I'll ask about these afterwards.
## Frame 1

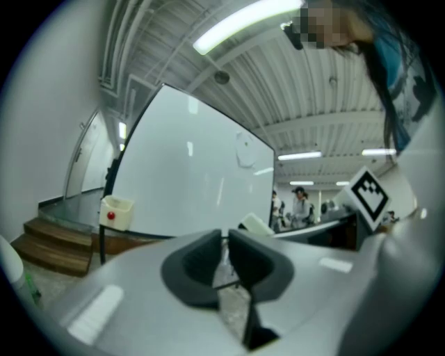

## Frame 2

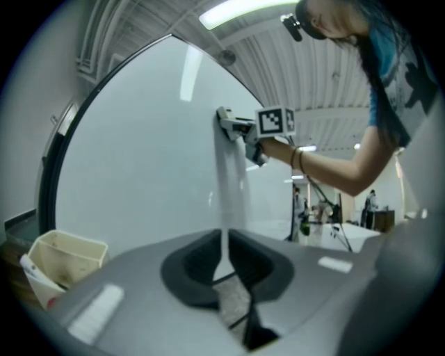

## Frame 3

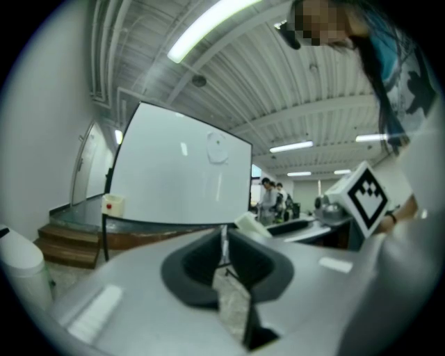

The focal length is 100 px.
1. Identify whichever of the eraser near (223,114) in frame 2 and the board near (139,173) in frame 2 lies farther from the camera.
the eraser
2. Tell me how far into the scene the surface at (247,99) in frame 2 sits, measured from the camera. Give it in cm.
48 cm
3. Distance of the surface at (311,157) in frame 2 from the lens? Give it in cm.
23 cm
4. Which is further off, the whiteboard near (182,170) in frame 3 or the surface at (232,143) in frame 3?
the surface at (232,143) in frame 3
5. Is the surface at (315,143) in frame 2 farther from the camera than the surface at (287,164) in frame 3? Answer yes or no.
no
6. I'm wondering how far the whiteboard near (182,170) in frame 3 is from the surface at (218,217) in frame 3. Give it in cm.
50 cm
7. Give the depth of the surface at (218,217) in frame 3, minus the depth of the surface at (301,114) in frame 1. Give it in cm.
-75 cm
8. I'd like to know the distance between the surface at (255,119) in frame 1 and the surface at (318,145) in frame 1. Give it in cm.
198 cm
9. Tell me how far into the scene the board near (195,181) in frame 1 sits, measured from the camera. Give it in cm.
59 cm
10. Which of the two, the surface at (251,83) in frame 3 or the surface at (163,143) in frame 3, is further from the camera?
the surface at (251,83) in frame 3
